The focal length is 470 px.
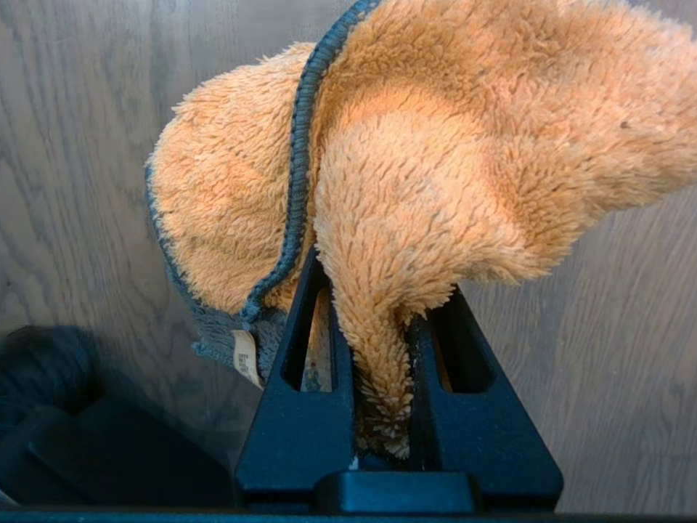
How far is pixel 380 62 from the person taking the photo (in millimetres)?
95

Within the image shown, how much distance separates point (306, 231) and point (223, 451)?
0.515 meters

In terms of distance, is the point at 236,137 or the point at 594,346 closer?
the point at 236,137

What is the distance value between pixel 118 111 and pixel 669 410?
2.138 feet

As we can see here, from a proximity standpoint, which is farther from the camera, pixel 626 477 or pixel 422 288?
pixel 626 477

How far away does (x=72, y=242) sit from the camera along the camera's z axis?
47.6 centimetres

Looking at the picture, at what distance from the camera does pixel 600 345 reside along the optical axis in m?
0.495

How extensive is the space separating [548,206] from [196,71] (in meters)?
0.415

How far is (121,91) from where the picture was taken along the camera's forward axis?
0.432 metres

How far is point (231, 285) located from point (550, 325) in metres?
0.441

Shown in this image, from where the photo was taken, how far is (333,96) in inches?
3.93

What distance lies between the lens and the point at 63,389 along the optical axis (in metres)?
0.463

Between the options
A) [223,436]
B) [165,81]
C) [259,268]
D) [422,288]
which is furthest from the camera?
[223,436]

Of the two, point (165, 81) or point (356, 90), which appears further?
point (165, 81)

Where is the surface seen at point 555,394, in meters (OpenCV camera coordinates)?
(0.225, 0.145, 0.514)

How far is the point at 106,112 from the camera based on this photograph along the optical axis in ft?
1.435

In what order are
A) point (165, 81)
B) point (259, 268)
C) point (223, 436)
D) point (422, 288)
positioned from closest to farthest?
point (422, 288), point (259, 268), point (165, 81), point (223, 436)

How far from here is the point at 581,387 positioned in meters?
0.511

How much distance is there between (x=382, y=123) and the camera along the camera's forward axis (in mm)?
96

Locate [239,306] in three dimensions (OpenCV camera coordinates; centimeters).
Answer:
(-3.0, 1.2, 12.6)

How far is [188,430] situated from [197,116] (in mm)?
506

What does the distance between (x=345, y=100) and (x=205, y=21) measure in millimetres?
382

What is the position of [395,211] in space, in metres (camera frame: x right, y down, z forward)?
(0.009, -0.010, 0.092)
